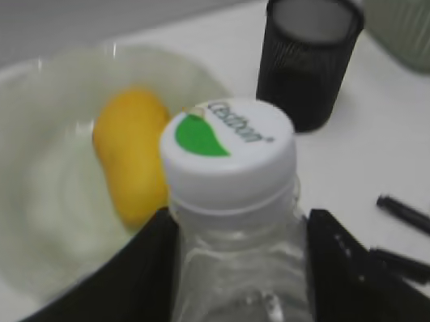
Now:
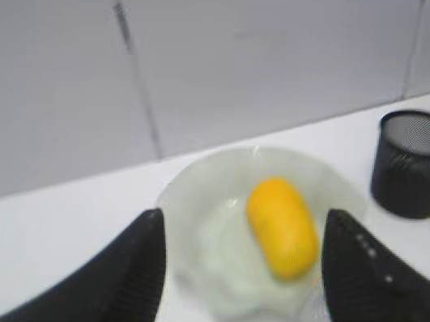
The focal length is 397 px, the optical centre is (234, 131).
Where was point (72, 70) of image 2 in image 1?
out of view
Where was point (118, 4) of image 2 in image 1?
out of view
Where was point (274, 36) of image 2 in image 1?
out of view
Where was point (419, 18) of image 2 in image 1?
out of view
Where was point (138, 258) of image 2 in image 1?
on the gripper
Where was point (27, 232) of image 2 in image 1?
out of view
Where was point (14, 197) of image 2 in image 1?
out of view
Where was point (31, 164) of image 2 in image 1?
out of view
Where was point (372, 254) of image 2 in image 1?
on the gripper
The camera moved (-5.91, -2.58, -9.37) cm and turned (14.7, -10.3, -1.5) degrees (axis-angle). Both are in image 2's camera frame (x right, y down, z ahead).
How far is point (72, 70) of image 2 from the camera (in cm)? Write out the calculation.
Same point in image 1: out of view, so can't triangulate
Depth by eye ≈ 43.8 cm
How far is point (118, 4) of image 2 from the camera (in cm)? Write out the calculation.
Same point in image 1: out of view, so can't triangulate
Depth by eye ≈ 41.3 cm
